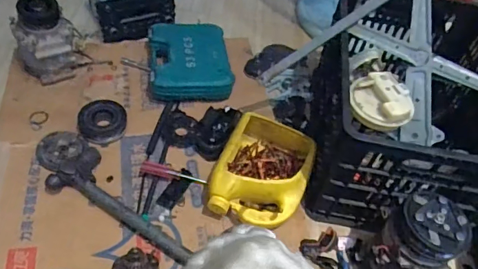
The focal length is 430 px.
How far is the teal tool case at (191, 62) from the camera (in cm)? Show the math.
Edges: (149, 75), (234, 74)
Actual span ~ 22.0 cm
Span in the image = sqrt((234 - 149)**2 + (75 - 74)**2) = 85 px
Distance = focal length * actual span / span in the image = 430 * 22.0 / 85 = 111.3 cm
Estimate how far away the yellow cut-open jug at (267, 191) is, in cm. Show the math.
Edges: (281, 123), (241, 222)
Actual span ~ 21.6 cm
Span in the image = sqrt((281 - 241)**2 + (222 - 123)**2) = 107 px
Distance = focal length * actual span / span in the image = 430 * 21.6 / 107 = 86.8 cm
